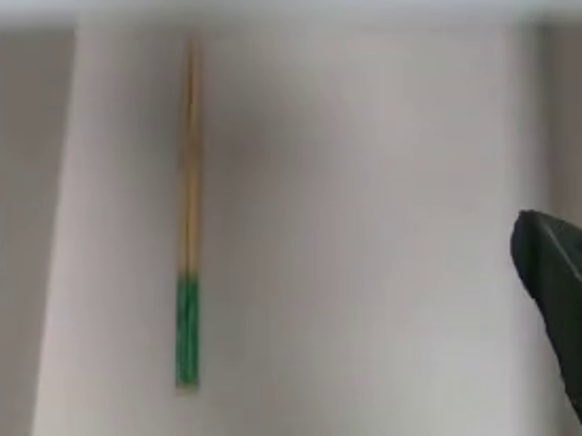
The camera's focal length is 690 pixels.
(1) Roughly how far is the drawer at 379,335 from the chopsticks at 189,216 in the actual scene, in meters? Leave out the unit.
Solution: 0.144
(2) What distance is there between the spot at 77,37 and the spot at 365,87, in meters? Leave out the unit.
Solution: 0.204
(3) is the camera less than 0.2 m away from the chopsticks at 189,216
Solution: no
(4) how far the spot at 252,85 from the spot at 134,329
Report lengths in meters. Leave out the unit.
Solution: 0.183
